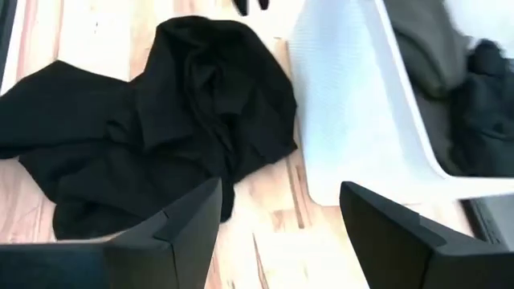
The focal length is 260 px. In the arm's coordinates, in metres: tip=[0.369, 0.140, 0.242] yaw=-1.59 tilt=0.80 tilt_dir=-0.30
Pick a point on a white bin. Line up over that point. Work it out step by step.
White bin: at (366, 144)
Spot straight below the gripper: (212, 233)
Offset right in the picture ≈ 0.135 m
Offset up in the picture ≈ 0.081 m
Picture right, in the arm's axes = (cos(yaw), sin(yaw)) = (cos(-1.59), sin(-1.59)) = (-0.019, -1.000)
Picture up, in the arm's axes = (-sin(yaw), cos(yaw)) = (1.000, -0.019)
Move = offset right × picture right + offset up × picture up = 0.135 × (-0.019, -1.000) + 0.081 × (1.000, -0.019) = (0.078, -0.137) m
Goal = tip + move = (0.369, 0.140) + (0.078, -0.137) = (0.447, 0.003) m
Length of the move = √(0.078² + (-0.137)²) = 0.158 m
Lined up before moving (within 0.02 m)? 0.158 ≥ 0.02, so no
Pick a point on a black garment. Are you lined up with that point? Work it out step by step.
Black garment: at (120, 143)
Spot straight below the gripper: (212, 233)
Offset right in the picture ≈ -0.115 m
Offset up in the picture ≈ 0.088 m
Picture right, in the arm's axes = (cos(yaw), sin(yaw)) = (cos(-1.59), sin(-1.59)) = (-0.019, -1.000)
Picture up, in the arm's axes = (-sin(yaw), cos(yaw)) = (1.000, -0.019)
Move = offset right × picture right + offset up × picture up = -0.115 × (-0.019, -1.000) + 0.088 × (1.000, -0.019) = (0.090, 0.113) m
Goal = tip + move = (0.369, 0.140) + (0.090, 0.113) = (0.459, 0.253) m
Length of the move = √(0.090² + 0.113²) = 0.144 m
Lined up (within 0.02 m)? 0.144 ≥ 0.02, so no
